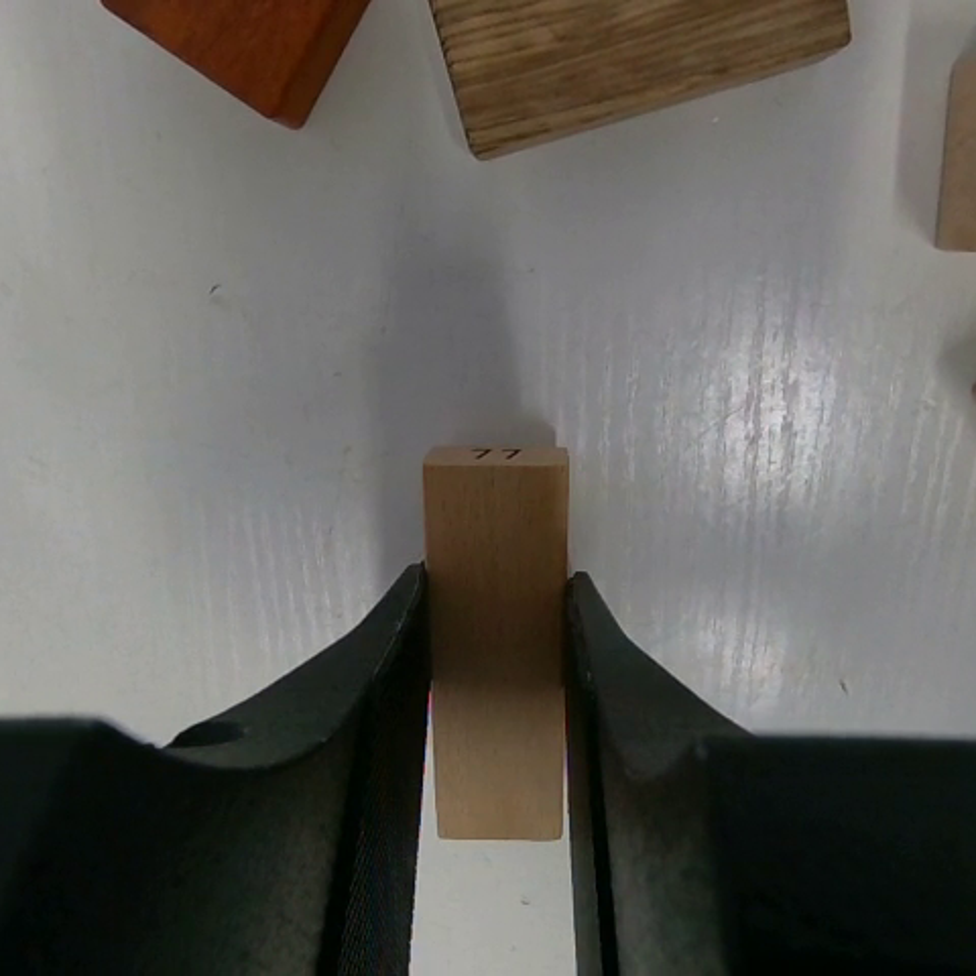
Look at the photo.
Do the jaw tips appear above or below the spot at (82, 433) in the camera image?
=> below
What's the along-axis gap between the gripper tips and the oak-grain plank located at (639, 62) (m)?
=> roughly 0.043m
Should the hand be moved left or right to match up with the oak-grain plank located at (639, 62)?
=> right
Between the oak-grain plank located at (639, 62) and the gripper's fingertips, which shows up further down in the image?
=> the gripper's fingertips
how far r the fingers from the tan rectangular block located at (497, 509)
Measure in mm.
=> roughly 21mm
